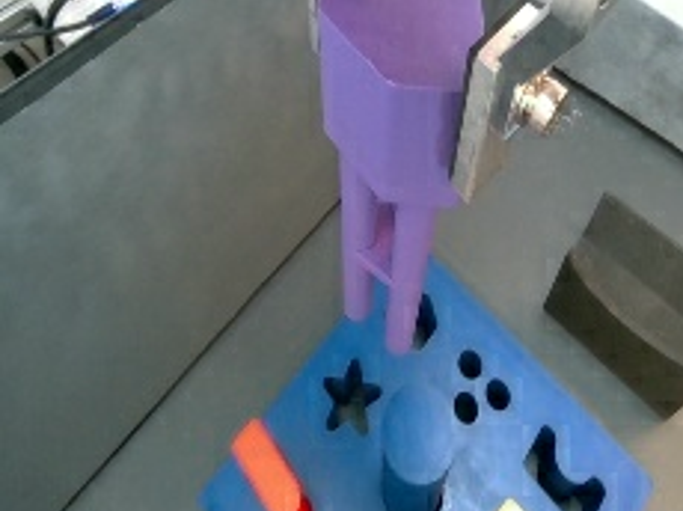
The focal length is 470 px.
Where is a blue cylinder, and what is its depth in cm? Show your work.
Pixel: (417, 438)
Edge pixels: (384, 459), (449, 459)
Size in the image = 449 - 384 = 65 px
True size ≈ 3.4 cm
Depth = focal length · true size / size in the image = 470 · 3.4 / 65 = 24.6 cm
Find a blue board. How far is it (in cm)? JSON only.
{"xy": [340, 467], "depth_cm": 33.3}
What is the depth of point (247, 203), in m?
0.44
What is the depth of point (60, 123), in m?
0.36
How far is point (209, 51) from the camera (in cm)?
42.0
